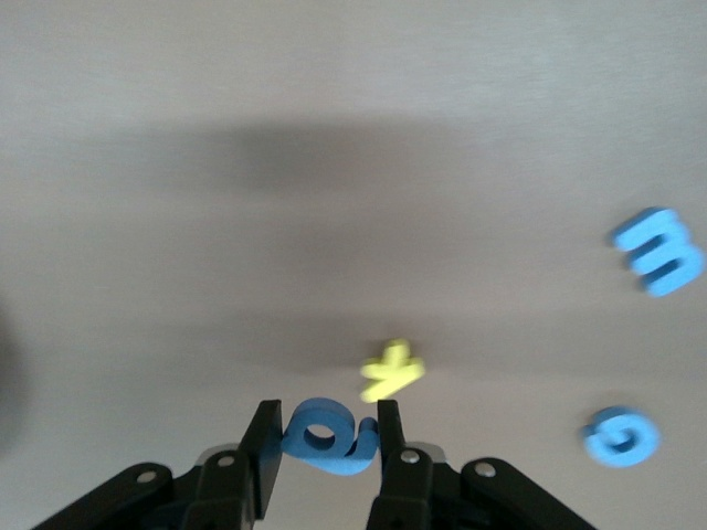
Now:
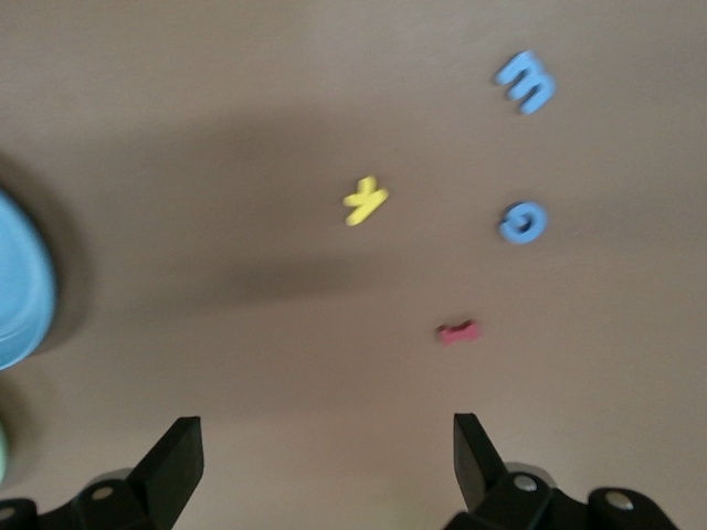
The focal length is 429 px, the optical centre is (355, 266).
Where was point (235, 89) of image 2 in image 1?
[233, 200]
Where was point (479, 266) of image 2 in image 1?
[544, 484]
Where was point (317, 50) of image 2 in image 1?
[353, 164]
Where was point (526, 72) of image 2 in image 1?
[662, 238]
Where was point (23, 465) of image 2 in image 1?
out of view
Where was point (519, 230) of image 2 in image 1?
[614, 448]
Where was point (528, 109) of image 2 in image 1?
[658, 289]
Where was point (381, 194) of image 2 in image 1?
[415, 371]
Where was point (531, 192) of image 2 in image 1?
[641, 401]
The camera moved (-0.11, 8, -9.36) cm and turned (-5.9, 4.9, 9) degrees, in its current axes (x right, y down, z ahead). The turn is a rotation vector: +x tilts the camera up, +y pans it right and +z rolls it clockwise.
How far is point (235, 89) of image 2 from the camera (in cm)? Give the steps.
Match in image 1: (233, 200)
Lens distortion: small
With the camera's turn undone = (233, 200) rotated by (5.9, -4.9, -9) degrees = (177, 175)
Parallax in y = 175 − 89 = 86 px
Pixels from centre = 175 − 266 = -91 px
Depth = (focal length × move down − pixels from centre × move ahead) / parallax = (429 × 8 − (-91) × (-9.36)) / 86 = (3432 − 851.76) / 86 = 2580.24 / 86 = 30.0 cm
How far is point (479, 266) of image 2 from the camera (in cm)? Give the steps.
Match in image 1: (544, 484)
Lens distortion: small
With the camera's turn undone = (544, 484) rotated by (5.9, -4.9, -9) degrees = (521, 398)
Parallax in y = 398 − 266 = 132 px
Pixels from centre = 398 − 266 = 132 px
Depth = (focal length × move down − pixels from centre × move ahead) / parallax = (429 × 8 − 132 × (-9.36)) / 132 = (3432 − (-1235.52)) / 132 = 4667.52 / 132 = 35.4 cm
